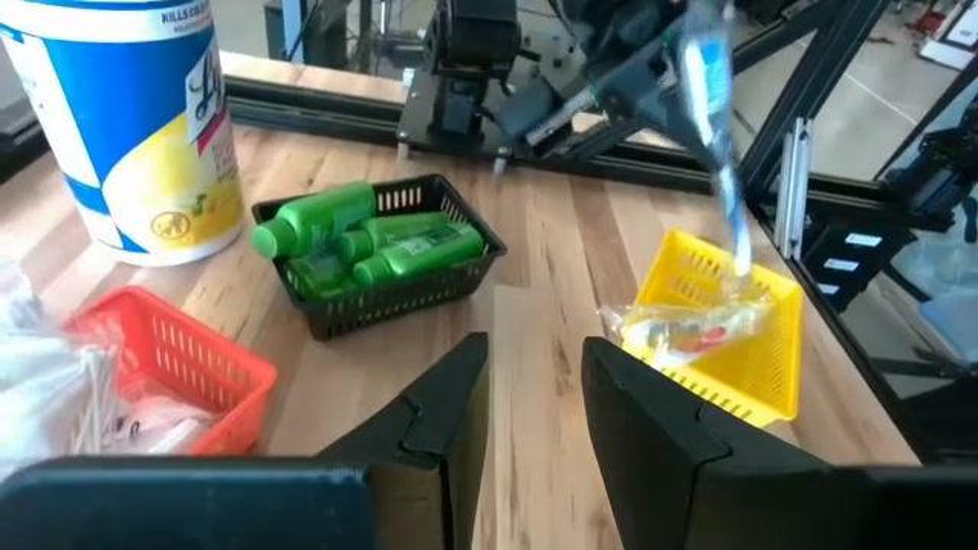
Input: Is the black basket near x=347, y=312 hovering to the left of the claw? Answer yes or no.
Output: Yes.
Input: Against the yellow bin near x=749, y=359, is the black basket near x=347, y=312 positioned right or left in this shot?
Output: Left.
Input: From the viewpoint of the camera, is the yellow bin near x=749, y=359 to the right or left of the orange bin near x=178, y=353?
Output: Right.
